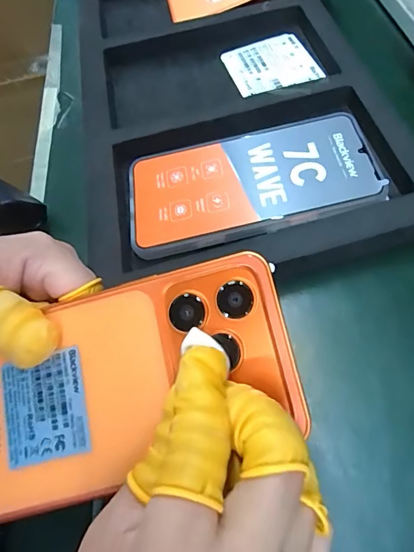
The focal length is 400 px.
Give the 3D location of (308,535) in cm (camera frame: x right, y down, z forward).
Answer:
(3.2, 7.4, 14.0)

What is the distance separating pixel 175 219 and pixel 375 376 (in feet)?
0.486

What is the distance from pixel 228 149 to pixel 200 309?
14.3 centimetres

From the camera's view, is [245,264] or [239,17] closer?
[245,264]

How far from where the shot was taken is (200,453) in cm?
13.0

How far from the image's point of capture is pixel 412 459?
0.695 ft

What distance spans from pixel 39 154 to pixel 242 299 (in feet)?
0.795

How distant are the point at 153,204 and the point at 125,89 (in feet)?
0.454

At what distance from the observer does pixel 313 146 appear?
256mm

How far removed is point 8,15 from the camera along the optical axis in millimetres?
891

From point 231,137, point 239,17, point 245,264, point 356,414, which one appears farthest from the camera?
point 239,17

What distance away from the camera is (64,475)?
0.188 m

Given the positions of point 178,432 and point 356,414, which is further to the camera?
point 356,414

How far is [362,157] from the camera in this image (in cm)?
24.5

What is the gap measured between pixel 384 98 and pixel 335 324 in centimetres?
16.5

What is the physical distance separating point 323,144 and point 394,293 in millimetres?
107

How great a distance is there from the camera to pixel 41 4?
871 millimetres

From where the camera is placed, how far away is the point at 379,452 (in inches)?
8.54

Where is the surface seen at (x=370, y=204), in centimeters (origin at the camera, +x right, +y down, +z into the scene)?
(10.1, -4.6, 22.9)

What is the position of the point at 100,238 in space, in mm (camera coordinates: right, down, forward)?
(-65, -29, 260)

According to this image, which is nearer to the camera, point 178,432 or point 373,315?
point 178,432

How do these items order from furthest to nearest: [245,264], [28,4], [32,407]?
[28,4], [32,407], [245,264]

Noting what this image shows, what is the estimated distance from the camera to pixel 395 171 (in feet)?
0.769
